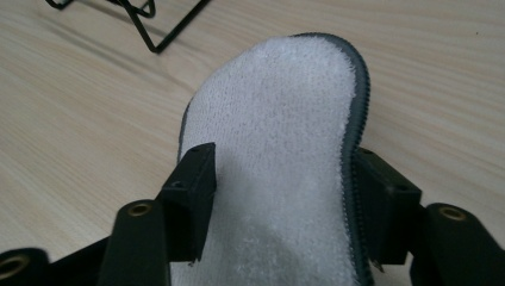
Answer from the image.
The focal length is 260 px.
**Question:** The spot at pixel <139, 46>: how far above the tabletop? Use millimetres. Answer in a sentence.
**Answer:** The spot at pixel <139, 46> is 0 mm above the tabletop.

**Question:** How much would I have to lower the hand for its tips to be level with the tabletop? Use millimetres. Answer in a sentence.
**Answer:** The fingertips are 24 mm off the tabletop.

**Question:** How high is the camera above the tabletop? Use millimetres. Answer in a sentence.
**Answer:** The camera is 129 mm above the tabletop.

